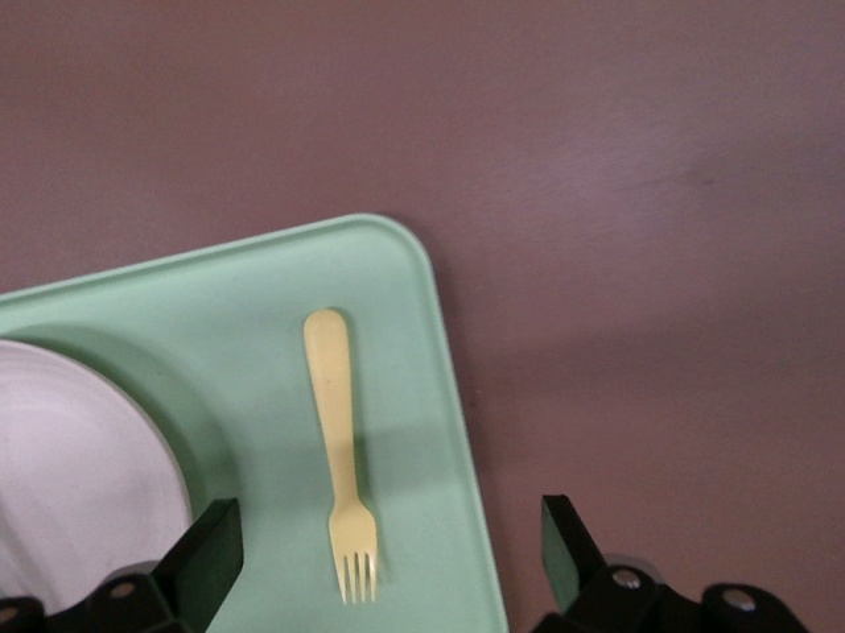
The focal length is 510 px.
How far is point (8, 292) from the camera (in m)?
0.269
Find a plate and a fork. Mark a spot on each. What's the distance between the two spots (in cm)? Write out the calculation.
Plate: pixel (95, 504), depth ≈ 27.7 cm
Fork: pixel (326, 339), depth ≈ 26.0 cm
Difference across the image ≈ 15.9 cm
Depth difference = 27.7 − 26.0 = 1.7 cm
Straight-line distance = √(difference across the image² + depth difference²) = √(15.9² + 1.7²) = 16.0 cm
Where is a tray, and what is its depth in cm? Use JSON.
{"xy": [194, 330], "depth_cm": 26.5}
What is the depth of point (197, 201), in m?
0.260
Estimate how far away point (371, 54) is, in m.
0.248
